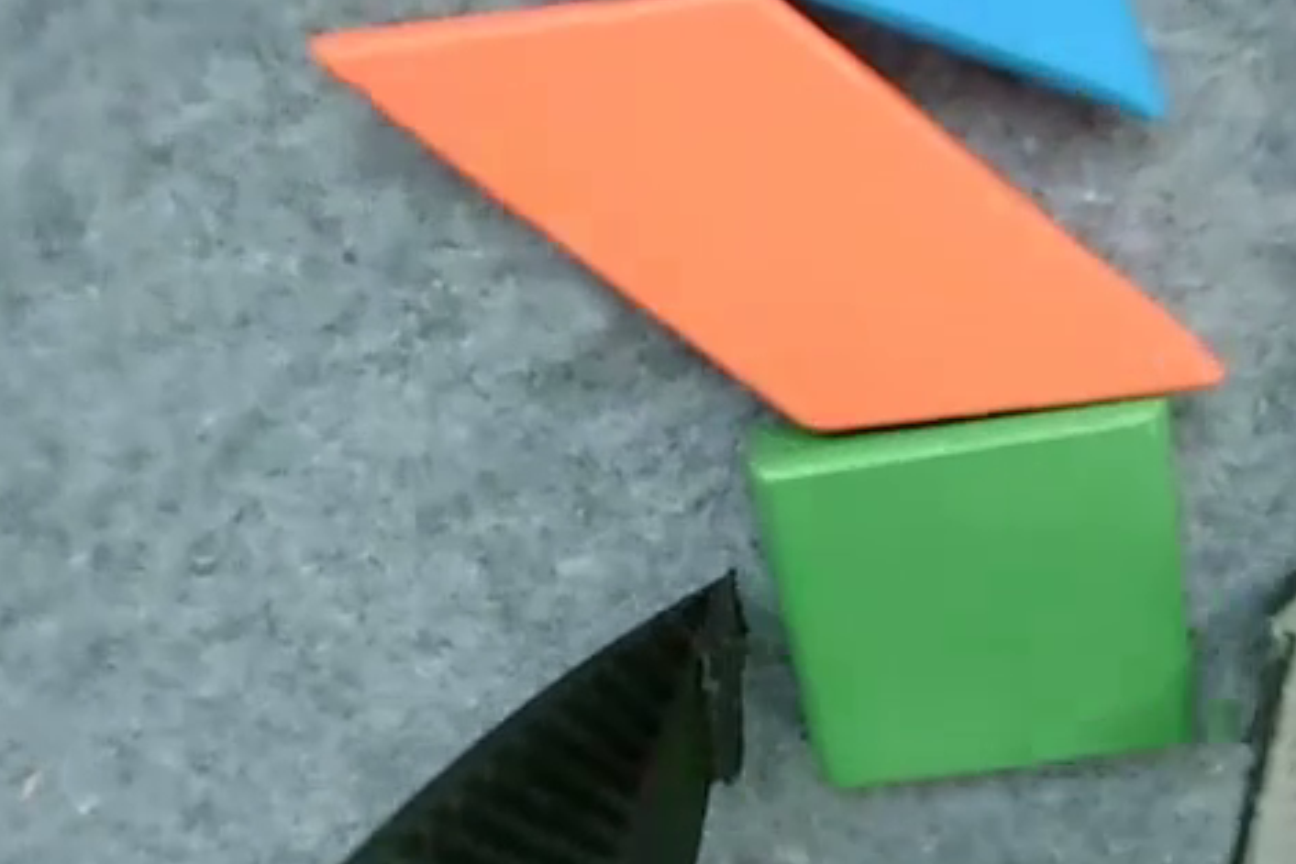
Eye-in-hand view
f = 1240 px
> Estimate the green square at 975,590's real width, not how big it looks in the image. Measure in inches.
1.4 in
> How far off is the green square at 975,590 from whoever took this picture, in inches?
4.2 in
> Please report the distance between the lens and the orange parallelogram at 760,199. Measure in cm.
9.5 cm
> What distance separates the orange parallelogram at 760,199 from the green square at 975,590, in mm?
38 mm
